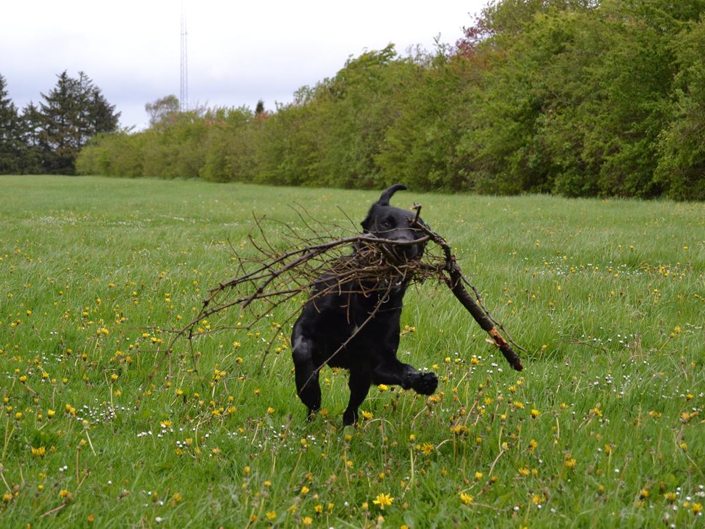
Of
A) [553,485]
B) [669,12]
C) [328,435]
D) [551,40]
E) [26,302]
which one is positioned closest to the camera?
[553,485]

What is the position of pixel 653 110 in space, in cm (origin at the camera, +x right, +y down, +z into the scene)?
(940, -479, 2015)

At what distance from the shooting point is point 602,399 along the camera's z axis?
377 cm

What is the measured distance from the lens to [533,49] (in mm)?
25861

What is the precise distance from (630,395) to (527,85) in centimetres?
2399

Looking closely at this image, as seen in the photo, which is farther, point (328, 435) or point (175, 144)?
point (175, 144)

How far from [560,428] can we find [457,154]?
27194 millimetres

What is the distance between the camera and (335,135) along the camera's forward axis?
39348 millimetres

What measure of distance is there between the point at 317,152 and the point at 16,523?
4028 cm

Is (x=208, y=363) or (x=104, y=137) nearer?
(x=208, y=363)

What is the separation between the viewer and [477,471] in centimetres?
290

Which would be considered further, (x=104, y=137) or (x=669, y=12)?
(x=104, y=137)

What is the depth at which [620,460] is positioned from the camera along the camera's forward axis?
9.68 feet

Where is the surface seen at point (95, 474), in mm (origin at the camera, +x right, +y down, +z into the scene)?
(-1073, 875, 2706)

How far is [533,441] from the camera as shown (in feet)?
9.76

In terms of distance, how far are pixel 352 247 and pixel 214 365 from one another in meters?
1.30

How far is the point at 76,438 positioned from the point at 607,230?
32.5ft

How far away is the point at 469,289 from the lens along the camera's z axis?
641 centimetres

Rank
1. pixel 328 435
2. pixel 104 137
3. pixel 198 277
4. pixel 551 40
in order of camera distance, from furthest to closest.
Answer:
pixel 104 137, pixel 551 40, pixel 198 277, pixel 328 435

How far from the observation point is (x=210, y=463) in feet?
9.47

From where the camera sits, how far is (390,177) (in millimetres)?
34429

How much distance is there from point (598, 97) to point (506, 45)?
8.88 metres

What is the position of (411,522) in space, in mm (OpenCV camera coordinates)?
(225, 991, 2487)
